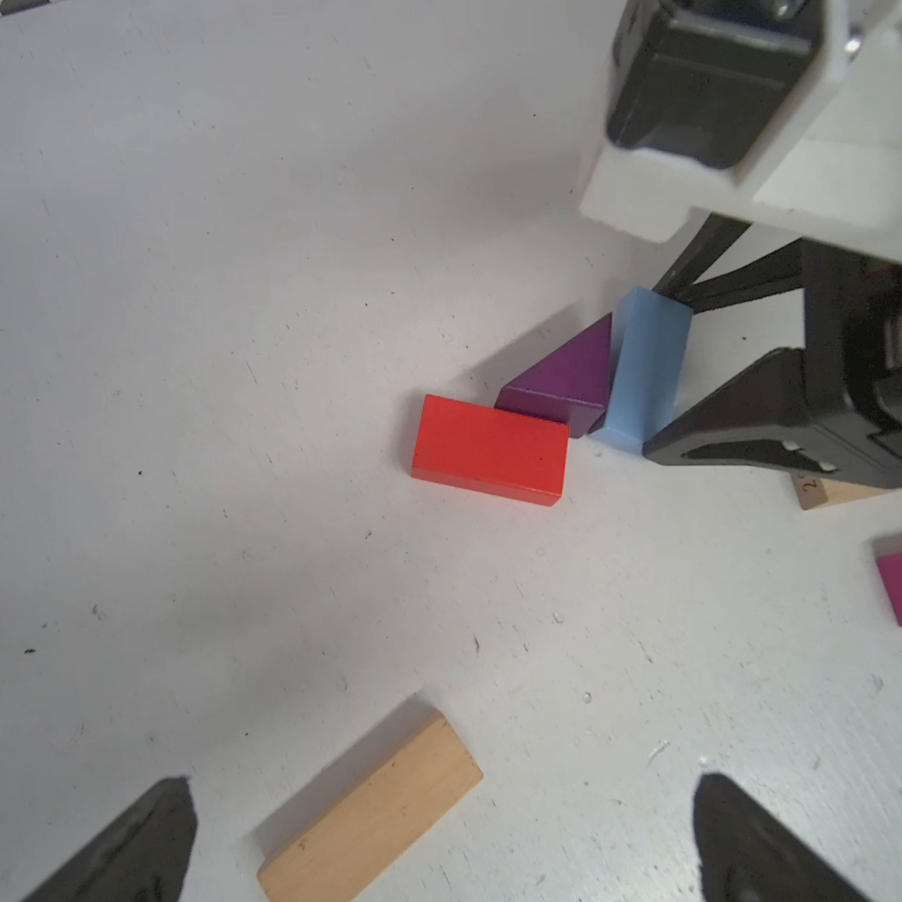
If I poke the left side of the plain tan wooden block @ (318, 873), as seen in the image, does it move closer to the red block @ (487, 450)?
Yes

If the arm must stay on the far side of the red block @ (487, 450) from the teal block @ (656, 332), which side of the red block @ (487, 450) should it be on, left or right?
Left

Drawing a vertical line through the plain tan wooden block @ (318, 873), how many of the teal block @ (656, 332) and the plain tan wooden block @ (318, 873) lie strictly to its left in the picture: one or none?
None

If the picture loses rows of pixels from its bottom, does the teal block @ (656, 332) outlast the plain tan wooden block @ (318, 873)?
Yes

